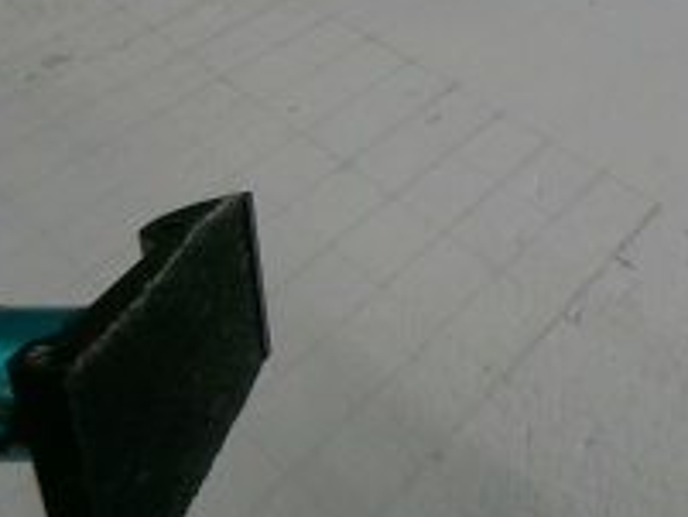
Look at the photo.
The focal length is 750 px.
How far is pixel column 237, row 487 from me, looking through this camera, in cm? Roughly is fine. Approximately 17 cm.
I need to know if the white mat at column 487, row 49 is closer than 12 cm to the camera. No
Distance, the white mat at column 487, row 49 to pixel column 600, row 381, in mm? 129 mm or so.
